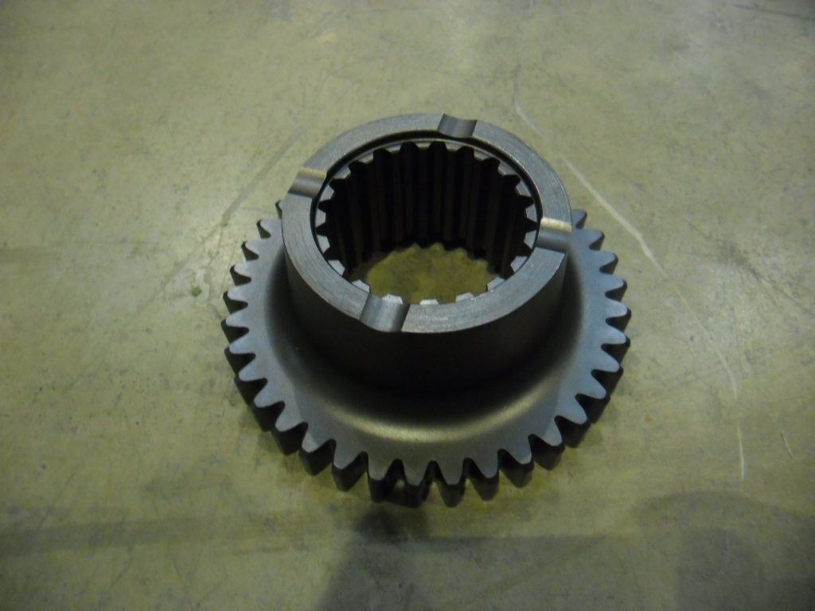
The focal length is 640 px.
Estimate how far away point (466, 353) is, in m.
0.194
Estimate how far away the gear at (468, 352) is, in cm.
22.7
